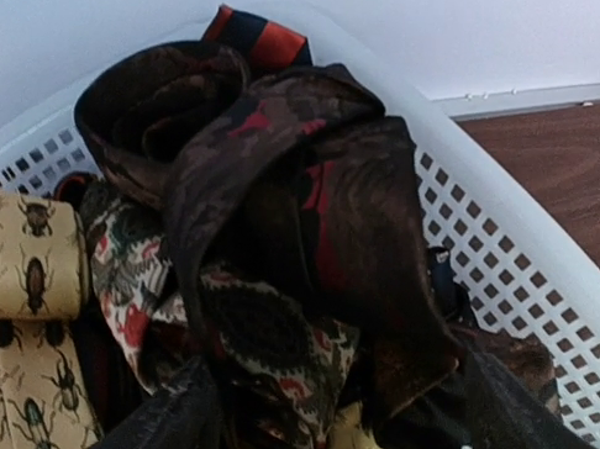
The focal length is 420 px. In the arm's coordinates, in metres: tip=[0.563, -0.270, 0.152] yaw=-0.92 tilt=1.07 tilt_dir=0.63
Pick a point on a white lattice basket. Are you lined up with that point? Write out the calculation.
White lattice basket: at (530, 280)
Where the gripper would land if lowered straight down: (339, 395)
Offset right in the image ≈ 0.080 m
Offset up in the image ≈ 0.041 m
Image right, in the arm's axes = (cos(yaw), sin(yaw)) = (cos(-0.92), sin(-0.92)) = (0.606, -0.796)
Image up, in the arm's axes = (-sin(yaw), cos(yaw)) = (0.796, 0.606)
Move = offset right · image right + offset up · image up = 0.080 · (0.606, -0.796) + 0.041 · (0.796, 0.606) = (0.081, -0.039) m
New position = tip + move = (0.563, -0.270) + (0.081, -0.039) = (0.644, -0.309) m
Length of the move = √(0.081² + (-0.039)²) = 0.090 m
Lined up (within 0.02 m)? 0.090 ≥ 0.02, so no
